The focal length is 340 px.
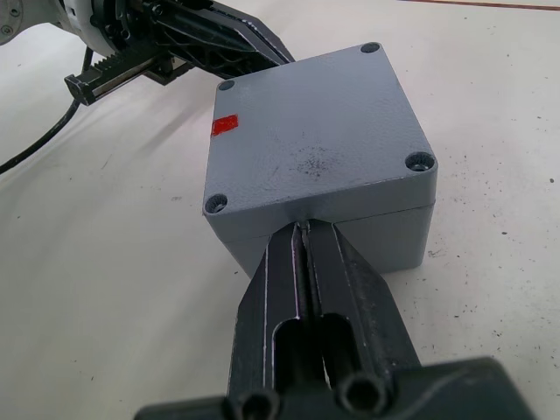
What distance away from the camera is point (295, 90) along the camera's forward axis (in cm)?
12.7

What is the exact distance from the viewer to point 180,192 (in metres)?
0.187

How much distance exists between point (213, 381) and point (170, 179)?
0.365 feet

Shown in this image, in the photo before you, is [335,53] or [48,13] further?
[48,13]

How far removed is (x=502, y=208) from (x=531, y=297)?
0.133 ft

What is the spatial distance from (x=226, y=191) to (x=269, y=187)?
0.013 m

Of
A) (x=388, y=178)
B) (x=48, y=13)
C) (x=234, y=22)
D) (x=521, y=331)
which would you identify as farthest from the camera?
(x=48, y=13)

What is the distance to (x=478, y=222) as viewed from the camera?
5.79 inches

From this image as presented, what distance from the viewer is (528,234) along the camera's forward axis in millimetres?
141

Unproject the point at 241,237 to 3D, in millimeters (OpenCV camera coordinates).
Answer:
(-13, 9, 106)

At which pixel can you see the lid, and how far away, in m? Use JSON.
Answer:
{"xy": [319, 141], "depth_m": 0.107}

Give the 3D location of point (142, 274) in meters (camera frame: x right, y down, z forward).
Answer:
(-0.065, 0.030, 0.158)

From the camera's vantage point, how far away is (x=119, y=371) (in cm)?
13.3

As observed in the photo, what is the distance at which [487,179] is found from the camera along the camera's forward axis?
16.0 centimetres

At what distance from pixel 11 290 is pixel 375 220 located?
6.85 inches

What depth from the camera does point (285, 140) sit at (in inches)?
4.34

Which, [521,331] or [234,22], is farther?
[234,22]

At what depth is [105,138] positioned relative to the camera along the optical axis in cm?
22.6
